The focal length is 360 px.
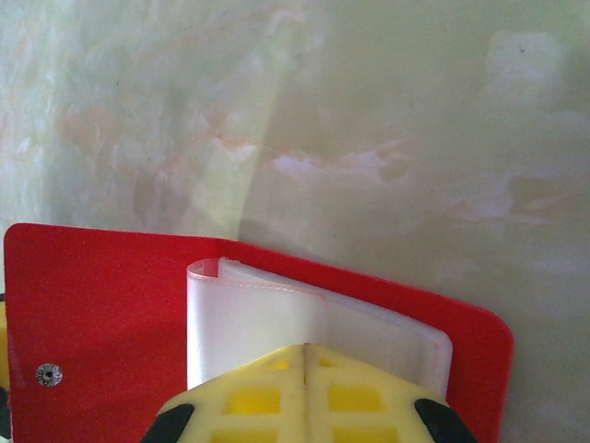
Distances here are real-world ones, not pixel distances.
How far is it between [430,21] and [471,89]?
0.062ft

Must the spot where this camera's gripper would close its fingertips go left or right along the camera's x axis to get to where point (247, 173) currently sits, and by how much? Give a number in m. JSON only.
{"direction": "left", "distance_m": 0.018}

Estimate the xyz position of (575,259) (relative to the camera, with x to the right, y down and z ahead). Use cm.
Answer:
(5.2, 0.7, 6.7)

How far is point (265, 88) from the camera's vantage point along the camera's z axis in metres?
0.11

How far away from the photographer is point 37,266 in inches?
4.58

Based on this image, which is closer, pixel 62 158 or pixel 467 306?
pixel 467 306

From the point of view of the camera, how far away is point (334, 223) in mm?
98

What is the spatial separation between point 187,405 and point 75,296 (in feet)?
0.26

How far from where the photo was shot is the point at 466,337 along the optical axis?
3.02 inches

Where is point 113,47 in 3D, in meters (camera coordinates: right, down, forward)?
(-0.085, -0.080, 0.163)

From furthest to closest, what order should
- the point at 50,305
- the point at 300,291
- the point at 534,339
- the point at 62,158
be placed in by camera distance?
the point at 62,158 → the point at 50,305 → the point at 300,291 → the point at 534,339

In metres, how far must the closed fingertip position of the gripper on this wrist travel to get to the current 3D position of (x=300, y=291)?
0.02

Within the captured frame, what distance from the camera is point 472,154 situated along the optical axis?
0.08 meters

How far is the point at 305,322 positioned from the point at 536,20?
0.08 m

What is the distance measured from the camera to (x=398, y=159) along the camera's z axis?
0.09m

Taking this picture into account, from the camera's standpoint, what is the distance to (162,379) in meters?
0.12

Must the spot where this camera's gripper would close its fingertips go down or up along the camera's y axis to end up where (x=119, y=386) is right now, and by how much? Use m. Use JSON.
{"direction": "down", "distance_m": 0.021}

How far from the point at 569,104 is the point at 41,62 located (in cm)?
26.6

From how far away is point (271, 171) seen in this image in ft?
0.36

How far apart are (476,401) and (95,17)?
21.7 centimetres

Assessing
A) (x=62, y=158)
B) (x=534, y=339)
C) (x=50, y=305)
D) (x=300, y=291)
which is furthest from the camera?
(x=62, y=158)

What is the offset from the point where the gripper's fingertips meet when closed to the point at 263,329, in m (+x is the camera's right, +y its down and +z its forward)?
(-0.012, -0.006, 0.009)

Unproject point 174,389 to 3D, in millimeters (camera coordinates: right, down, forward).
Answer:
(-44, 59, 127)

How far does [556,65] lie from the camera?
6.7 cm

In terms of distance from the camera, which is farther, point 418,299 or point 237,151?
point 237,151

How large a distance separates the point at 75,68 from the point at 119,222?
3.58 inches

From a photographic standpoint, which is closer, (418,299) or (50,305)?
(418,299)
